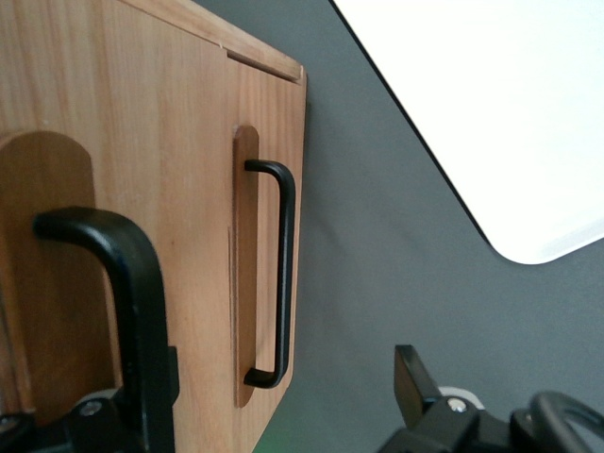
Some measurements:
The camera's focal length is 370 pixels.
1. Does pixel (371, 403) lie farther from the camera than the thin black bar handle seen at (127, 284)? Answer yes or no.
yes
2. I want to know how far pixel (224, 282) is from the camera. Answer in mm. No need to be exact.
about 230 millimeters
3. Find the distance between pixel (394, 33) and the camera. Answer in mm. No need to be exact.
about 310 millimeters
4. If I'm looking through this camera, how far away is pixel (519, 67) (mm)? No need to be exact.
about 287 millimeters
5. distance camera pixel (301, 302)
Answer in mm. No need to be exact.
about 405 millimeters
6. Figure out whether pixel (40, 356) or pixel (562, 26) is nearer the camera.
pixel (40, 356)
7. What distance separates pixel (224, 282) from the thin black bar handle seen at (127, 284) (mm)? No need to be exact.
about 129 millimeters
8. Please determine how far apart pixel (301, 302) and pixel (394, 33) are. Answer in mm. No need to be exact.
about 280 millimeters
